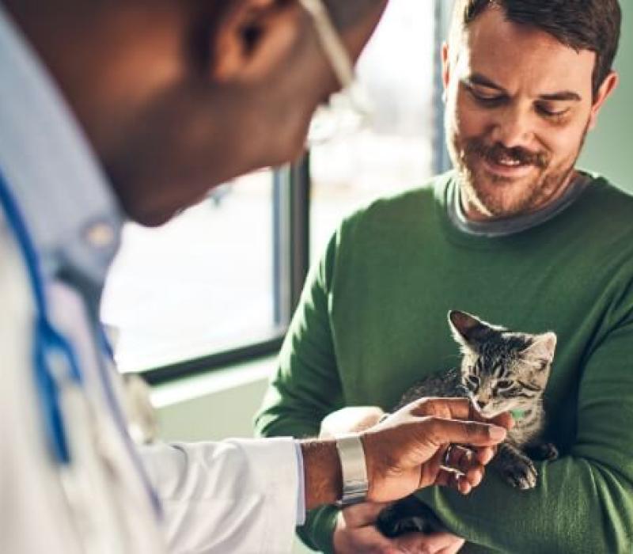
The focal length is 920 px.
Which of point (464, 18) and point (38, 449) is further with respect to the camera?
point (464, 18)

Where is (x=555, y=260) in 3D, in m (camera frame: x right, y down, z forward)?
(0.33, -0.02, 1.26)

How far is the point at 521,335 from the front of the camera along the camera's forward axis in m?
1.24

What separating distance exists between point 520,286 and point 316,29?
29.9 inches

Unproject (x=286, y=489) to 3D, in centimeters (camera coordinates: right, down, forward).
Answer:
(-4, 26, 114)

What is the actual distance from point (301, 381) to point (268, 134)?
86cm

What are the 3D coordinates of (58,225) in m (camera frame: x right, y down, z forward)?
(-0.15, -0.03, 0.53)

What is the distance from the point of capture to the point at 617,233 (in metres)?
1.25

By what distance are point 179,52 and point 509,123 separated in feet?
2.68

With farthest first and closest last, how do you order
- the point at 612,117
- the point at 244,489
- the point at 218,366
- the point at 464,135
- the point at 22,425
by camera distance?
the point at 218,366 > the point at 612,117 > the point at 464,135 > the point at 244,489 > the point at 22,425

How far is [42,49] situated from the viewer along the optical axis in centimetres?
52

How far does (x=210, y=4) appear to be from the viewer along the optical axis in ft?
1.80

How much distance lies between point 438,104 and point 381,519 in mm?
1902

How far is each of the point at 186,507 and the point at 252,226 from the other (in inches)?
73.5

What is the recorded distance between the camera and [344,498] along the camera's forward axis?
1192 mm

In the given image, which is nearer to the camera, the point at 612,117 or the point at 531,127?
the point at 531,127

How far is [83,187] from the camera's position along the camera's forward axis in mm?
540

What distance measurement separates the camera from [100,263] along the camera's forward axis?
579mm

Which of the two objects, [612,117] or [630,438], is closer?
[630,438]

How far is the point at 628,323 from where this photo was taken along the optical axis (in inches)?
46.7

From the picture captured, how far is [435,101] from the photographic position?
2.95m

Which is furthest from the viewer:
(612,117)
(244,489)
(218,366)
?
(218,366)

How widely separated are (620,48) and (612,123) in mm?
166
